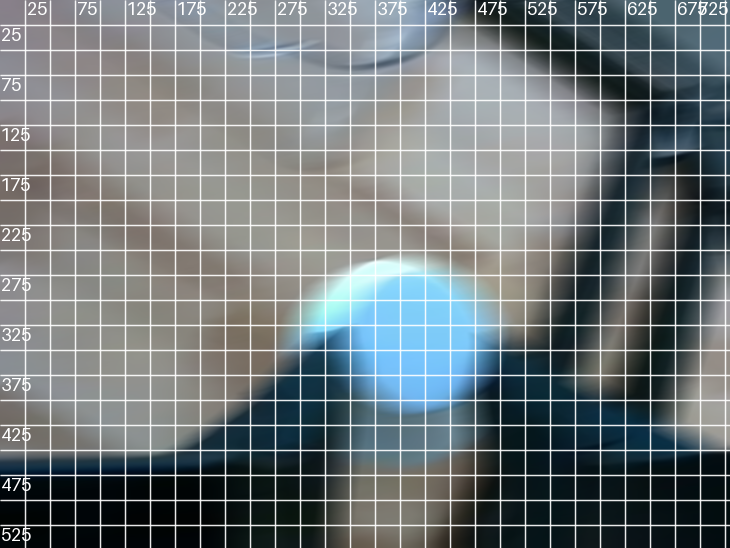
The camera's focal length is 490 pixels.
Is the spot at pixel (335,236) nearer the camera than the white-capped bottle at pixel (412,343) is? Nope.
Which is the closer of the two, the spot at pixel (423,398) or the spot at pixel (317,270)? spot at pixel (423,398)
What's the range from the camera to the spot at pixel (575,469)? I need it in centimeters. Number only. 6.5
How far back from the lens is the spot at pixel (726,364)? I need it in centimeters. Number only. 28.3
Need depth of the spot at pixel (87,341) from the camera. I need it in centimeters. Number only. 23.1
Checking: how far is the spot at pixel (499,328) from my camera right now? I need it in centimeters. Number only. 26.7
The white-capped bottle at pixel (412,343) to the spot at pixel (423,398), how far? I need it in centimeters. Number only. 1.0
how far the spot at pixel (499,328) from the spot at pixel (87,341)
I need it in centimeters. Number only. 20.5
